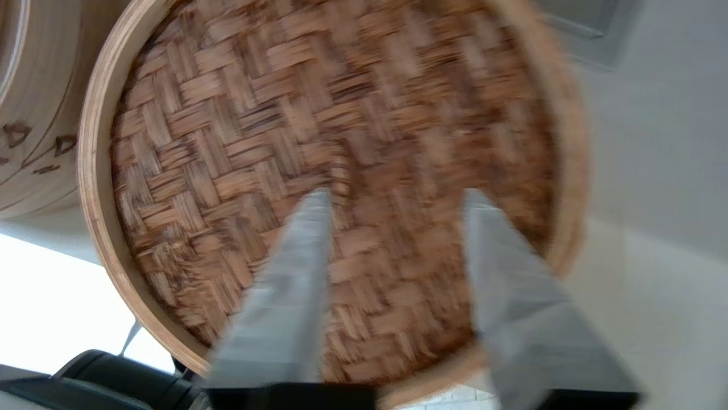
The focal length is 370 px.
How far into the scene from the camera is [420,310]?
21.8cm

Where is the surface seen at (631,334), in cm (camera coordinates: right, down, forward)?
(23.1, 11.0, 31.3)

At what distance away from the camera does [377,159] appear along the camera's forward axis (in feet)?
0.661

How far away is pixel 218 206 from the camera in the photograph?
8.32 inches

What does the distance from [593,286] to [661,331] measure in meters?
0.072

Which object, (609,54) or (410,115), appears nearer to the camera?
(410,115)

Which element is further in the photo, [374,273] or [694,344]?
[694,344]

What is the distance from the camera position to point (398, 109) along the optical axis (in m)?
0.196

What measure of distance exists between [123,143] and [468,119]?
0.197 meters

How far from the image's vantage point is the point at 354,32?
0.628 ft

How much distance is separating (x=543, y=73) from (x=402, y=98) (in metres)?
0.074

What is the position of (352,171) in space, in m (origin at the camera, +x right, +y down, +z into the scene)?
(-0.007, -0.019, 0.203)

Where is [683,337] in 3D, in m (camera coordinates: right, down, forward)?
(0.275, 0.113, 0.312)

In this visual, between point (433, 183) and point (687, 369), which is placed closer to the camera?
point (433, 183)

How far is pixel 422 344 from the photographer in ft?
0.726

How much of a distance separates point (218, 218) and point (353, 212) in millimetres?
79

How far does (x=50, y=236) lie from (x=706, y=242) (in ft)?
1.818

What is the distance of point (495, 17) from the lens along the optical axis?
0.188 meters

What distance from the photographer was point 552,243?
19.8 centimetres

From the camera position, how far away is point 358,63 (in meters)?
0.194
